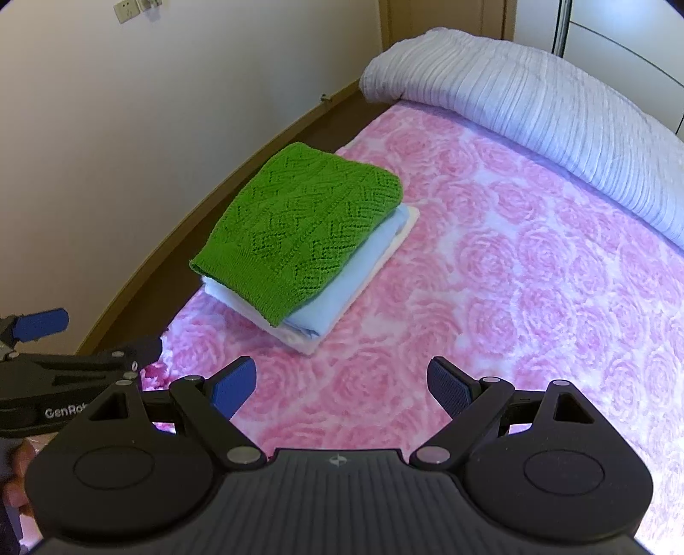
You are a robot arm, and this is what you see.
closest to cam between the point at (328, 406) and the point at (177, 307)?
point at (328, 406)
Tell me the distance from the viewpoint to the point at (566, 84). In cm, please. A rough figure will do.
59
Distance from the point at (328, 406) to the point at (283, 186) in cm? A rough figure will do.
32
